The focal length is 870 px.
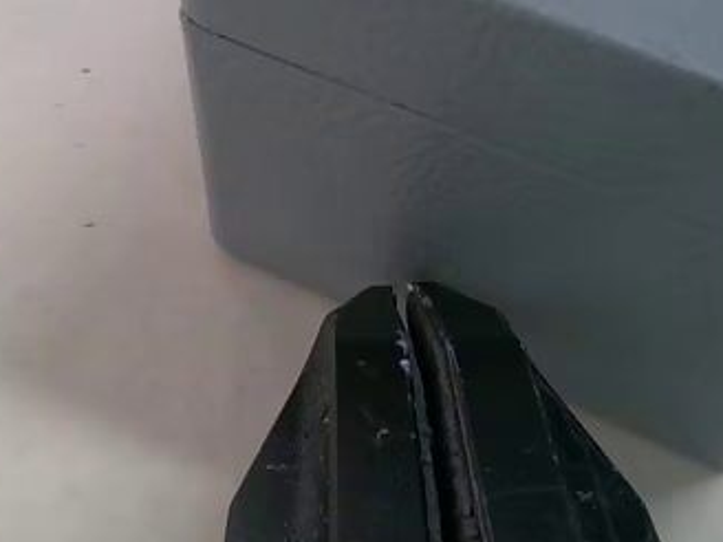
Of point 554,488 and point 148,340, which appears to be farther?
point 148,340

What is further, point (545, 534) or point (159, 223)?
point (159, 223)

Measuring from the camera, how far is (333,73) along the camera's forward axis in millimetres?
77

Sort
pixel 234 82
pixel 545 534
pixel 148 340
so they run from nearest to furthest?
pixel 545 534
pixel 234 82
pixel 148 340

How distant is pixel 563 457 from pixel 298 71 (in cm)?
4.1

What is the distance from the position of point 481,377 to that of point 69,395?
5.7 cm

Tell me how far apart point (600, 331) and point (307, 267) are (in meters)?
0.037

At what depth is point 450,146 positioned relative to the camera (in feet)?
0.254

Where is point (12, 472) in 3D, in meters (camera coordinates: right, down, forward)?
(-0.042, 0.024, 0.102)

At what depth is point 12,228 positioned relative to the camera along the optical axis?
0.118 metres

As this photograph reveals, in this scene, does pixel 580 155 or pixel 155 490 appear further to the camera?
pixel 155 490

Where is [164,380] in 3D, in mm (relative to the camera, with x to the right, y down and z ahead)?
(-25, 14, 110)

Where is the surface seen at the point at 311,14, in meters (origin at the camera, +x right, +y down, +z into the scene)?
(-0.004, -0.022, 0.074)

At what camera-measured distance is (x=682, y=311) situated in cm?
8.3

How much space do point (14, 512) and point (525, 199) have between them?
69 millimetres

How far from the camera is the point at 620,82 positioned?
0.215 feet

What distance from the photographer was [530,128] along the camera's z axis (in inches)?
2.86

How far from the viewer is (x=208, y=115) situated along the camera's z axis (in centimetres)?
9.0

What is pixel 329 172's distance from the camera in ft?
0.289

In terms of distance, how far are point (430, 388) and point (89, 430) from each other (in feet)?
0.160

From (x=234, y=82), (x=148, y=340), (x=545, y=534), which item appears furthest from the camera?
(x=148, y=340)

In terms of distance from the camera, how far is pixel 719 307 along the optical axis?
0.081 metres

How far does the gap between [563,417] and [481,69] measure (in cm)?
3.1
